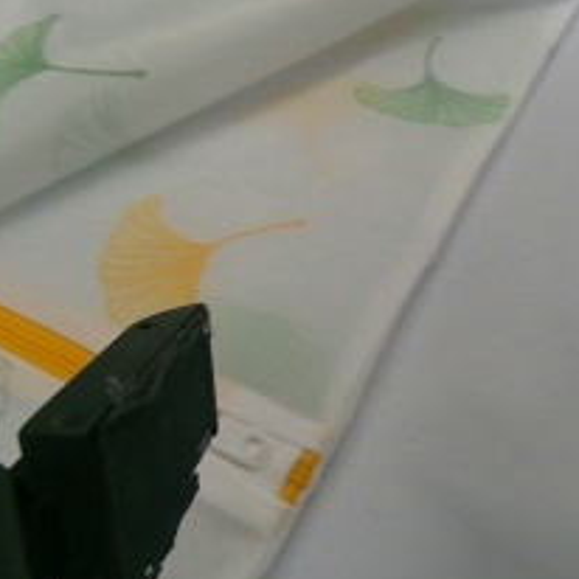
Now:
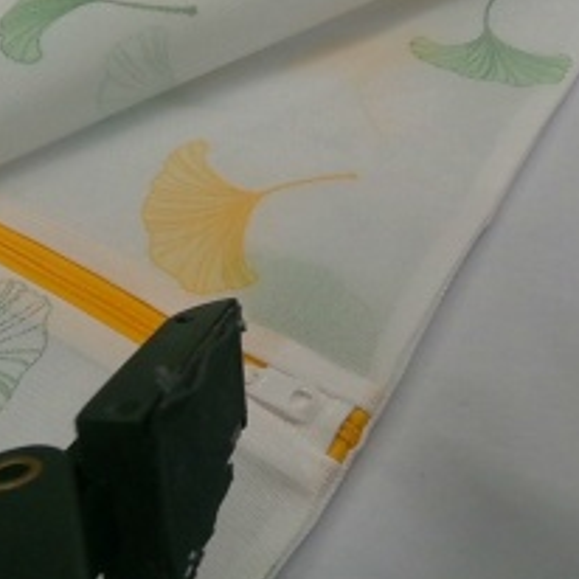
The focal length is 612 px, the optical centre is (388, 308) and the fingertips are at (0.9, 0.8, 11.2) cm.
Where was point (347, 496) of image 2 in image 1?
[301, 538]
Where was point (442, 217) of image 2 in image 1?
[388, 259]
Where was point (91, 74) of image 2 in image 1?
[45, 139]
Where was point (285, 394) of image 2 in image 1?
[237, 442]
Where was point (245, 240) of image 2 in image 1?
[199, 292]
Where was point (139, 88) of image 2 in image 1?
[92, 149]
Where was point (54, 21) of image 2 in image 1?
[7, 90]
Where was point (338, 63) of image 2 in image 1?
[286, 113]
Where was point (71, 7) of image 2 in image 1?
[24, 76]
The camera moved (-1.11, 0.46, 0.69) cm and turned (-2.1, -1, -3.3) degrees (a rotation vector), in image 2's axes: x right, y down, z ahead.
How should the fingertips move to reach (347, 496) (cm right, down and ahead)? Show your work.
Same point in image 1: (301, 538)
Lens distortion: small
With the camera's turn undone = (301, 538) rotated by (2.1, 1, 3.3) degrees = (301, 507)
Shift in x = 301 - 347 = -46 px
Pixels from centre = 301 - 388 = -87 px
Depth = (focal length · move right - pixels from centre · move ahead) / shift = (612 · (-1.11) - (-87) · 0.69) / (-46) = (-679.32 - (-60.03)) / (-46) = -619.29 / (-46) = 13.5 cm
Right of the camera = (x - centre x) · depth / focal length = (347 - 388) · 13.5 / 612 = -0.9 cm
Down from the camera = (y - centre y) · depth / focal length = (496 - 308) · 13.5 / 612 = 4.1 cm
Offset = (right, down, depth) - fingertips = (-0.9, 4.1, 13.5) - (0.9, 0.8, 11.2) = (-1.8, 3.3, 2.3) cm
Between the fingers? no
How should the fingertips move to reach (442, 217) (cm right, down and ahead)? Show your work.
Same point in image 1: (388, 259)
Lens distortion: small
With the camera's turn undone = (388, 259) rotated by (2.1, 1, 3.3) degrees = (402, 237)
Shift in x = 402 - 442 = -40 px
Pixels from centre = 402 - 388 = 14 px
Depth = (focal length · move right - pixels from centre · move ahead) / shift = (612 · (-1.11) - 14 · 0.69) / (-40) = (-679.32 - 9.66) / (-40) = -688.98 / (-40) = 17.2 cm
Right of the camera = (x - centre x) · depth / focal length = (442 - 388) · 17.2 / 612 = 1.5 cm
Down from the camera = (y - centre y) · depth / focal length = (217 - 308) · 17.2 / 612 = -2.6 cm
Offset = (right, down, depth) - fingertips = (1.5, -2.6, 17.2) - (0.9, 0.8, 11.2) = (0.6, -3.4, 6.0) cm
Between the fingers? no
